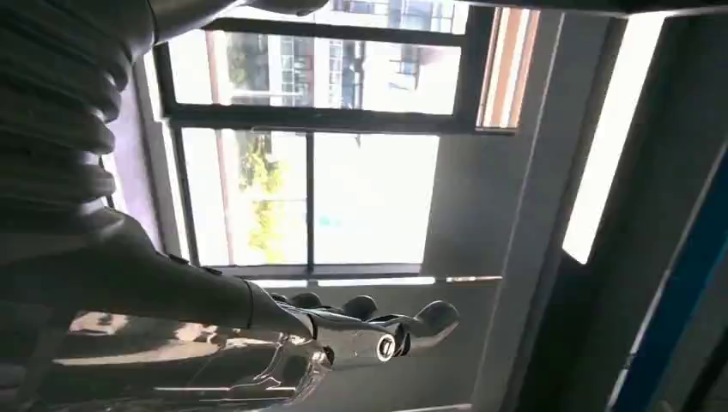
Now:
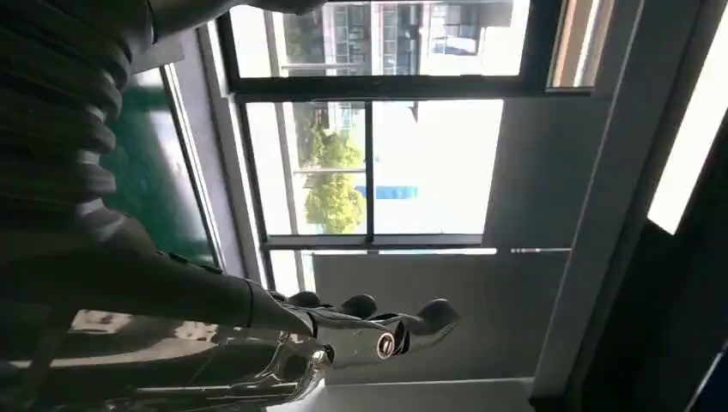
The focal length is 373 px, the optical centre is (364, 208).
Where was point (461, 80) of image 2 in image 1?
[402, 116]
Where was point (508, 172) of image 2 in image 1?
[444, 203]
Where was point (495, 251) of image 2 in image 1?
[433, 280]
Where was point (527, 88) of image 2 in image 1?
[460, 127]
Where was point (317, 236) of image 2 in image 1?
[255, 266]
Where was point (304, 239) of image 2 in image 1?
[242, 269]
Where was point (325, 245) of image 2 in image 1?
[265, 274]
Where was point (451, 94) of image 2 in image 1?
[391, 128]
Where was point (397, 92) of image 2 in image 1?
[340, 124]
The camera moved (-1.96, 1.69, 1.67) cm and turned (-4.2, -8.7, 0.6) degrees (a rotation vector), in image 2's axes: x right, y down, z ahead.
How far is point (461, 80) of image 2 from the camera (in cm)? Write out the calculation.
In image 1: (402, 116)
Lens distortion: small
Without the rotation = (402, 116) rotated by (4.2, 8.7, -0.6) degrees = (461, 83)
Disparity in y = 83 - 80 = 3 px, too small to triangulate
Depth ≈ 319.3 cm
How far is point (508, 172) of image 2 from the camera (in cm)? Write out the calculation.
In image 1: (444, 203)
Lens distortion: small
Without the rotation = (444, 203) rotated by (4.2, 8.7, -0.6) degrees = (506, 173)
Disparity in x = 506 - 508 = -2 px, too small to triangulate
Depth ≈ 350.6 cm
